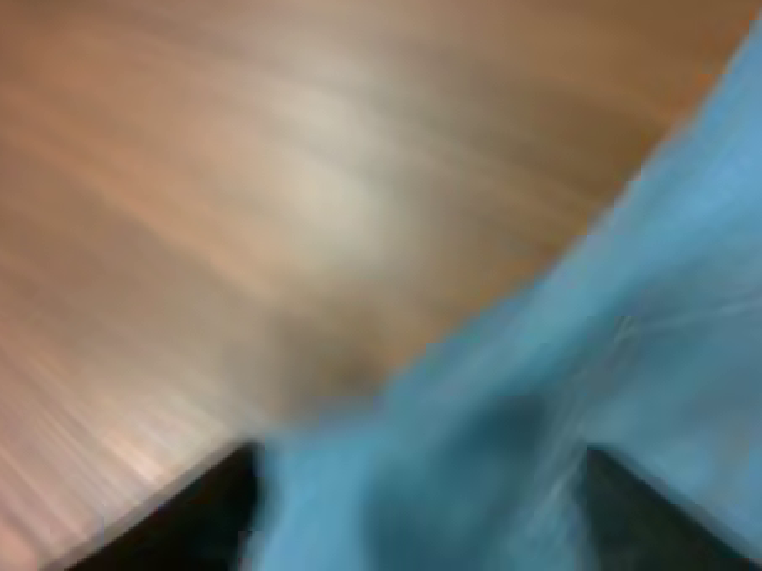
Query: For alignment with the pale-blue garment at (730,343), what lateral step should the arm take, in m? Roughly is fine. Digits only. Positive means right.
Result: 0.15
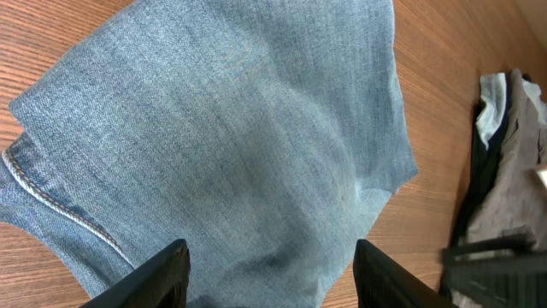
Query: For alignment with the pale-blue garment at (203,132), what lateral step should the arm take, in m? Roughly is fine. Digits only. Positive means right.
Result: -0.05
